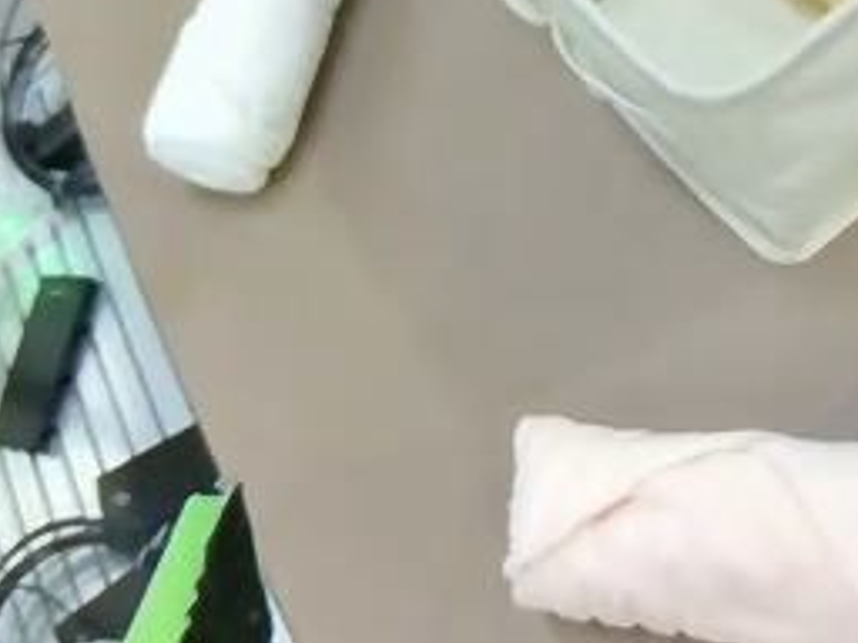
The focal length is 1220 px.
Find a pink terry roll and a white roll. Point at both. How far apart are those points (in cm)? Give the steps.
Pink terry roll: at (772, 544), depth ≈ 44.1 cm
White roll: at (219, 125), depth ≈ 67.3 cm
Offset across the image ≈ 32.3 cm
Depth offset = 67.3 - 44.1 = 23.2 cm
Distance = sqrt(offset across the image^2 + depth offset^2) = sqrt(32.3^2 + 23.2^2) = 39.8 cm
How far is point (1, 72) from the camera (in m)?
1.120
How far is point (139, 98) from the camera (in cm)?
81.6
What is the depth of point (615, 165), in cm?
64.4
